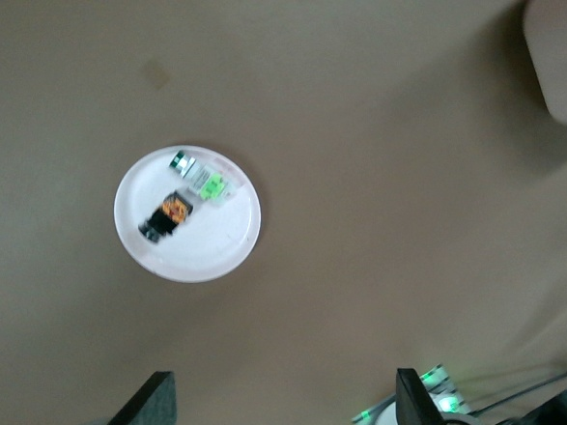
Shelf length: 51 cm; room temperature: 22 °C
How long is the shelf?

51 cm

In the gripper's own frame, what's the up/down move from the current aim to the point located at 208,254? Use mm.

up: 3

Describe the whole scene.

A round white plate sits on a plain brownish-grey surface, holding two small bottle-like containers, one clear with a green label and one dark with an orange label. Dark gripper fingers show at the bottom edge, near a device with glowing green lights and a cable. Part of a pale object is visible in the upper right corner.

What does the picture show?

It shows a white plate with two small bottle-like containers on a plain surface, seen from above by a gripper's camera.

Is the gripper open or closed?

The gripper is open.

